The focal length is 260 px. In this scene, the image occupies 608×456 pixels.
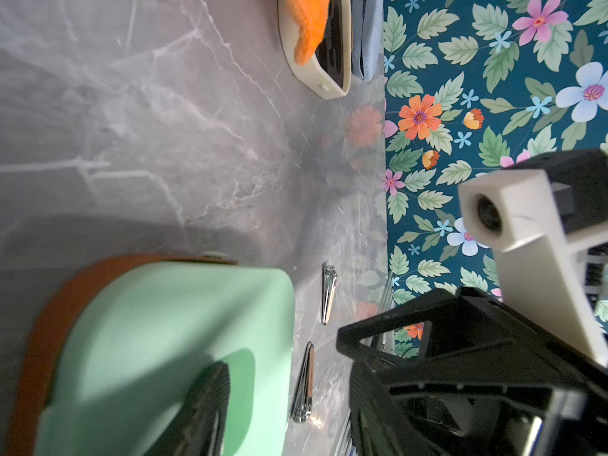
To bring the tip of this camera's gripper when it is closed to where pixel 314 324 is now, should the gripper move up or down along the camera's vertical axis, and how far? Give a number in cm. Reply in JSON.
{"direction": "down", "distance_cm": 2.8}

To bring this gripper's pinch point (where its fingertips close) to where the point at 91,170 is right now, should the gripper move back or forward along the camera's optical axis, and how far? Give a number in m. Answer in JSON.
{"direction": "back", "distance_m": 0.020}

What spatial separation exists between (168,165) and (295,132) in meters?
0.109

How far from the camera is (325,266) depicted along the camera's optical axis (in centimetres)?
24.2

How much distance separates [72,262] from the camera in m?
0.071

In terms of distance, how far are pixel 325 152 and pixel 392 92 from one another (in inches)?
18.14

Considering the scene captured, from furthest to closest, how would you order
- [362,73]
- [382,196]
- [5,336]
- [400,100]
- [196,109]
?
1. [400,100]
2. [382,196]
3. [362,73]
4. [196,109]
5. [5,336]

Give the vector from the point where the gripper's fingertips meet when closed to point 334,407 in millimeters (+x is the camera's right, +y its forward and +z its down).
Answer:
(37, 185, 134)

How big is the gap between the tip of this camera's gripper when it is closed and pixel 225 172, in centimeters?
8.9

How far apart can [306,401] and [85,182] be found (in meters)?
0.211

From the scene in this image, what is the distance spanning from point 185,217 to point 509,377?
0.460 feet

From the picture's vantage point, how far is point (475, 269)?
24.45 inches

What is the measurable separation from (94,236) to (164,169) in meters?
0.033

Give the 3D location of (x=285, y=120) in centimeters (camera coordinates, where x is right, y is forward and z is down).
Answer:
(-1.3, 17.2, -6.8)

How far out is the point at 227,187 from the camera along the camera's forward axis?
0.126m

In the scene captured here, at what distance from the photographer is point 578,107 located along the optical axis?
1.563 feet

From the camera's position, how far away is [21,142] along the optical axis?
0.061 m

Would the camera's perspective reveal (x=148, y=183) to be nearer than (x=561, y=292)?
Yes

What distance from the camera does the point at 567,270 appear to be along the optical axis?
11.1 centimetres

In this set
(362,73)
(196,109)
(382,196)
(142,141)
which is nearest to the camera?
(142,141)

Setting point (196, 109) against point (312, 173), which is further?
point (312, 173)

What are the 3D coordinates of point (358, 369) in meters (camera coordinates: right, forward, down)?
(0.018, 0.088, 0.045)

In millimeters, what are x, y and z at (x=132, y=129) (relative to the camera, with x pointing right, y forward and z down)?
(-59, 85, -32)

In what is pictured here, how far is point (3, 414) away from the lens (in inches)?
2.34

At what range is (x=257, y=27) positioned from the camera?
0.144 m

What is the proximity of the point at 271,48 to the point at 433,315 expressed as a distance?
0.596ft
